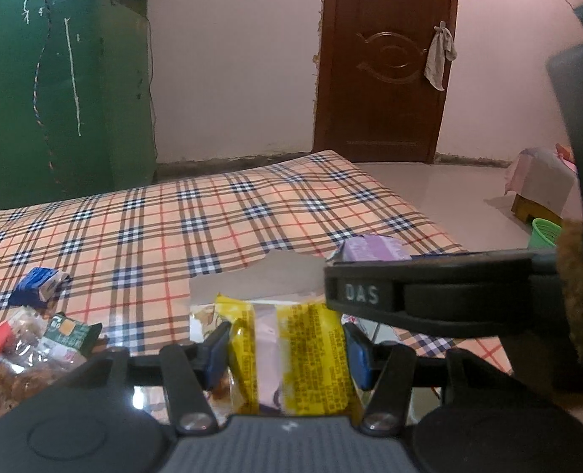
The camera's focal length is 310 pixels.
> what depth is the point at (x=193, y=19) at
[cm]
113.8 cm
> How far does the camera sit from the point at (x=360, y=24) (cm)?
138.0 cm
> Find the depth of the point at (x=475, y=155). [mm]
2120 mm
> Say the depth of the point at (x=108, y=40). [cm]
56.0 cm
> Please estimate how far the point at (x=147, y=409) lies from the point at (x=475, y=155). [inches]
102.4 in
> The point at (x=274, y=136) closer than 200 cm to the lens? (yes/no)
Yes
